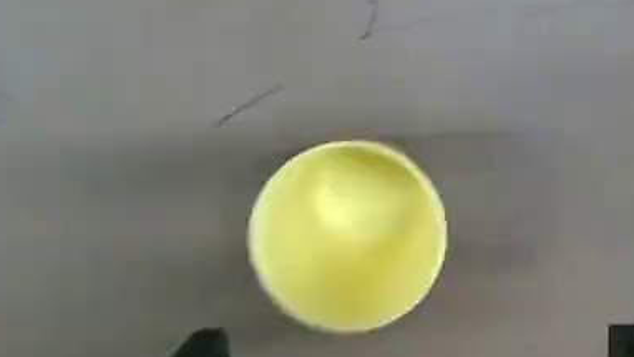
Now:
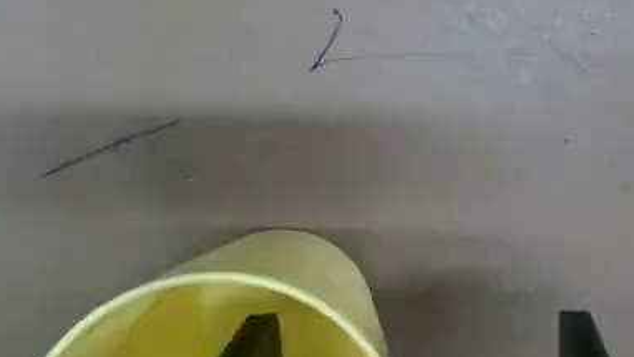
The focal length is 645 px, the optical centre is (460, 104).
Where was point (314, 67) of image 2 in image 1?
[362, 33]
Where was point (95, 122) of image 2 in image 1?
[235, 84]
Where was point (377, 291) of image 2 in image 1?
[420, 168]
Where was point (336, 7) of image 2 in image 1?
out of view
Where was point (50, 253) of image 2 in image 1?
[220, 167]
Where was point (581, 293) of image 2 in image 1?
[550, 155]
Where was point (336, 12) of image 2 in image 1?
out of view
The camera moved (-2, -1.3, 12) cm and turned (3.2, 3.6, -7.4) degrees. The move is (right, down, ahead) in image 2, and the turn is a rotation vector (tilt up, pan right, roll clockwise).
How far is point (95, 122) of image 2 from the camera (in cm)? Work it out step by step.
Same point in image 1: (235, 84)
Lens distortion: small
Corrected for the turn = (235, 84) rotated by (-3.2, -3.6, 7.4) degrees = (191, 88)
Parallax in x = 191 − 95 = 96 px
Pixels from centre = 191 − 460 = -269 px
Depth = (focal length × move right − pixels from centre × move ahead) / parallax = (645 × (-2) − (-269) × 12) / 96 = (-1290 − (-3228)) / 96 = 1938 / 96 = 20.2 cm
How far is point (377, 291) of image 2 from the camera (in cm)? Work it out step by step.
Same point in image 1: (420, 168)
Lens distortion: small
Corrected for the turn = (420, 168) rotated by (-3.2, -3.6, 7.4) degrees = (368, 197)
Parallax in y = 197 − 291 = -94 px
Pixels from centre = 197 − 104 = 93 px
Depth = (focal length × move down − pixels from centre × move ahead) / parallax = (645 × (-1.3) − 93 × 12) / (-94) = (-838.5 − 1116) / (-94) = -1954.5 / (-94) = 20.8 cm
